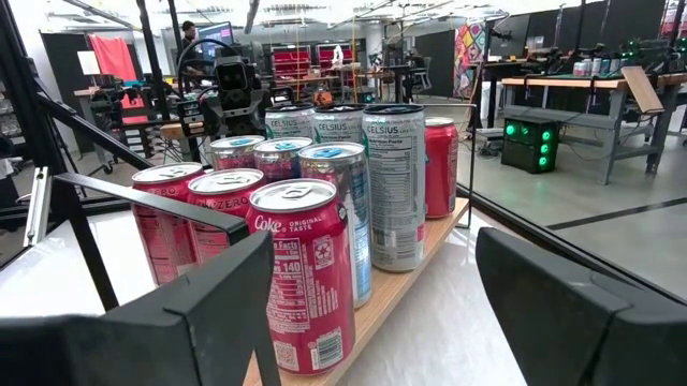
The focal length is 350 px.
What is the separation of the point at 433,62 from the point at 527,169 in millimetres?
1871

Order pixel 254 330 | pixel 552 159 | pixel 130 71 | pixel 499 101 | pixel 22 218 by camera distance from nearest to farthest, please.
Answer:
pixel 254 330 < pixel 22 218 < pixel 552 159 < pixel 130 71 < pixel 499 101

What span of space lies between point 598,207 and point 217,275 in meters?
3.077

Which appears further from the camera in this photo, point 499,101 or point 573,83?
point 499,101

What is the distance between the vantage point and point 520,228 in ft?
1.638

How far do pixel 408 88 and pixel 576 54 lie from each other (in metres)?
1.697

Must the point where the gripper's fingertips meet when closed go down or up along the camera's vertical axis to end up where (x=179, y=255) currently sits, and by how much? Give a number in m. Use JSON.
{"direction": "down", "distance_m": 0.033}

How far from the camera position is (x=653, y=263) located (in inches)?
70.85

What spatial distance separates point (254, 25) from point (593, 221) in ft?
12.939

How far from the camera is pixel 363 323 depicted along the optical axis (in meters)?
0.283

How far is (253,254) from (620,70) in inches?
143.09

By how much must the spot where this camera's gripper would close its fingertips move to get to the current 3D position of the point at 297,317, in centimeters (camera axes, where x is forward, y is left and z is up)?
(10.8, 3.9, -5.9)

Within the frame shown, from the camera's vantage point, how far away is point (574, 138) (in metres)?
3.315

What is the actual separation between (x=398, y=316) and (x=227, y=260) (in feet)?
0.963

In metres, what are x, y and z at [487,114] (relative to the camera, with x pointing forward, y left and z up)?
(4.605, -1.919, 1.050)

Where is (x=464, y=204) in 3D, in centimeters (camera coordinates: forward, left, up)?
(53.1, -18.5, -1.7)

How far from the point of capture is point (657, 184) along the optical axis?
2817mm

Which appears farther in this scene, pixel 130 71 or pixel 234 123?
pixel 130 71

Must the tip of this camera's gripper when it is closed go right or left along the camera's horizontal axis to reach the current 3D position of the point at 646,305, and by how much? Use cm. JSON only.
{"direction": "right", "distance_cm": 4.9}

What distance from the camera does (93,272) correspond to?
0.921ft

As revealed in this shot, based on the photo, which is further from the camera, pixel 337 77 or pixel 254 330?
pixel 337 77

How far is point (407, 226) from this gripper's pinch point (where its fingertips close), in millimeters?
232

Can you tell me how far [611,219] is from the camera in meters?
2.305

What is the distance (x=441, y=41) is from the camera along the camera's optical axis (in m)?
4.339

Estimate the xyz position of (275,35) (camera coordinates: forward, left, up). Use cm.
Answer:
(421.4, 82.0, 191.1)

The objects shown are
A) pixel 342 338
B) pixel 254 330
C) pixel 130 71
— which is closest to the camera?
pixel 254 330

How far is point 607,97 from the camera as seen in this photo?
299.7 centimetres
